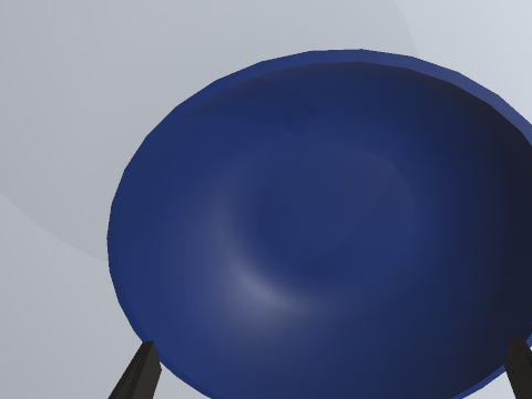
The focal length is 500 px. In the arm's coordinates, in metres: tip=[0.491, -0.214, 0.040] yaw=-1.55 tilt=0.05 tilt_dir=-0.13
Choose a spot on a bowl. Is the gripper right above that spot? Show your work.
Bowl: at (340, 232)
Going straight down, the gripper lands at: (328, 254)
Gap right in the picture: about 0.004 m
Gap up in the picture: about 0.010 m
Picture right, in the arm's axes = (cos(yaw), sin(yaw)) = (cos(-1.55), sin(-1.55)) = (0.021, -1.000)
Picture up, in the arm's axes = (-sin(yaw), cos(yaw)) = (1.000, 0.021)
Move = gap right * picture right + gap up * picture up = 0.004 * (0.021, -1.000) + 0.010 * (1.000, 0.021) = (0.010, -0.004) m
Goal = tip + move = (0.491, -0.214) + (0.010, -0.004) = (0.501, -0.218) m
Length of the move = sqrt(0.010^2 + (-0.004)^2) = 0.011 m
Lined up (within 0.02 m)? 0.011 < 0.02, so yes
